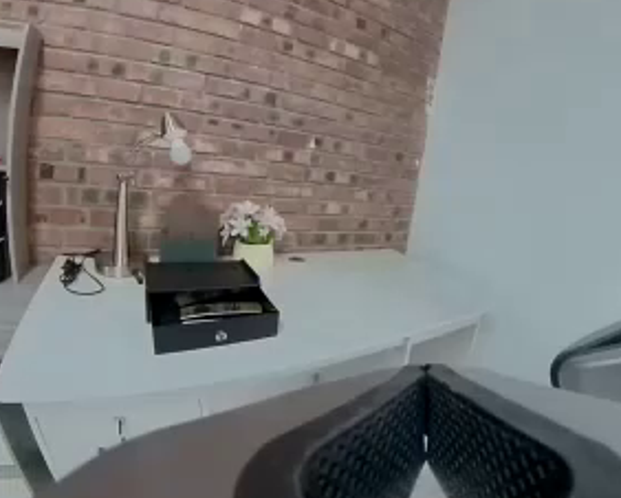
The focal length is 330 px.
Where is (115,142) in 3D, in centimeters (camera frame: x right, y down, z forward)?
(-56.6, -28.2, 91.9)

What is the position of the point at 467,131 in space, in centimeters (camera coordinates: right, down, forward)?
(60.6, -47.1, 115.8)

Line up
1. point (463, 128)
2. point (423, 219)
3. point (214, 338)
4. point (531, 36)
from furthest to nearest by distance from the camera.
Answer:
point (423, 219) → point (463, 128) → point (531, 36) → point (214, 338)

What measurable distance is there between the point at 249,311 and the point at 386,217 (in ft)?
2.761

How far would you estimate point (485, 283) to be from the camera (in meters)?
1.120

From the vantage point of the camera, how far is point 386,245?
56.99 inches

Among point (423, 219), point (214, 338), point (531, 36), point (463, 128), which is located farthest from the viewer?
point (423, 219)

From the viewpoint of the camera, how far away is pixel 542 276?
90.8cm

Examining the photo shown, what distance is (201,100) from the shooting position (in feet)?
3.200

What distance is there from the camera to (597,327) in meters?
0.742

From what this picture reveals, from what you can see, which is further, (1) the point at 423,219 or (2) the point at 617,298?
(1) the point at 423,219

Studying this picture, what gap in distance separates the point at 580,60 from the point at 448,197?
0.729 meters

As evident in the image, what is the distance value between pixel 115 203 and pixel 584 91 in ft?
4.812

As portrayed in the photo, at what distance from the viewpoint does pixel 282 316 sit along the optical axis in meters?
0.809

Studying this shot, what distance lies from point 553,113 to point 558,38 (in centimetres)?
28.1

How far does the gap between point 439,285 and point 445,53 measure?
1.020 m

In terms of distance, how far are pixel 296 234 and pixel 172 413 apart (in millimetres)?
749

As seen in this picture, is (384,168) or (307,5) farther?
(384,168)

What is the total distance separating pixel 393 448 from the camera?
84 mm

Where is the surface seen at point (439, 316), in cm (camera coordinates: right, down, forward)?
(35.2, 19.8, 88.8)

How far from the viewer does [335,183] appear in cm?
125.1

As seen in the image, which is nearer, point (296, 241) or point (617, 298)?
point (617, 298)

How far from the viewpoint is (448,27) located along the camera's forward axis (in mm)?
1209
